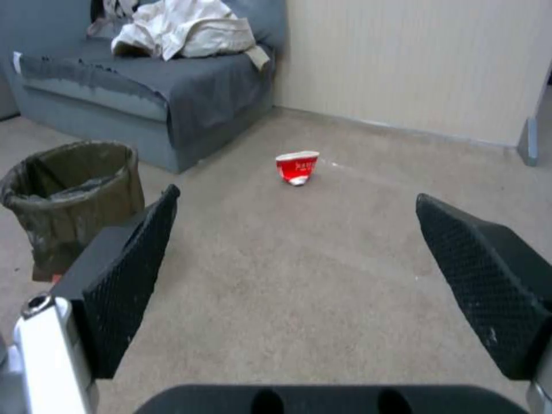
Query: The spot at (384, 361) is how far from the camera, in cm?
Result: It's roughly 54.6 cm from the lens.
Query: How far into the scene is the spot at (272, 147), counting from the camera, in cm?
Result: Roughly 126.5 cm from the viewpoint.
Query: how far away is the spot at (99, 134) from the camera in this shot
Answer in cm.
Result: 131.5 cm.
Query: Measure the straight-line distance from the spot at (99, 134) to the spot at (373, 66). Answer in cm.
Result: It's about 131.9 cm.
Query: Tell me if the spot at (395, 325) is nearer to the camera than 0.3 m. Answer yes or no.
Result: No
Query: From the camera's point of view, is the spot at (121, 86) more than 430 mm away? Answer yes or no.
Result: Yes
